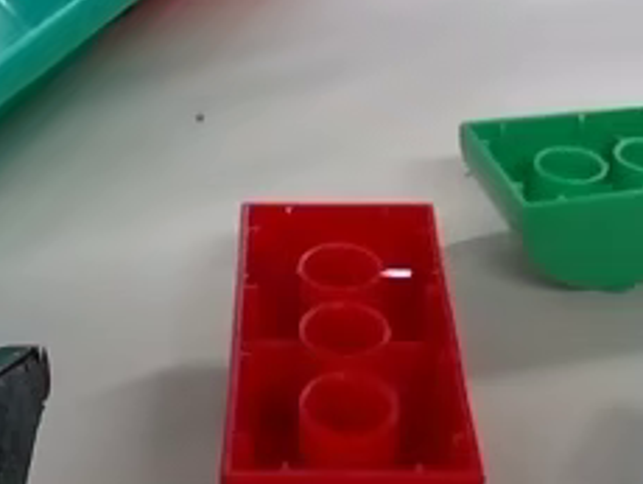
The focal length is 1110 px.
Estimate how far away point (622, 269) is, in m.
0.195
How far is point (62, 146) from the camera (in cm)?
24.5
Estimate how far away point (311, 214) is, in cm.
17.8
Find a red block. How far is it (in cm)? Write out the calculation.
Position in the image: (348, 401)
Opposite edges: (233, 363), (459, 363)
Size in the image = 459 - 233 = 226 px
True size ~ 3.0 cm
Depth = focal length * true size / size in the image = 1110 * 3.0 / 226 = 14.7 cm
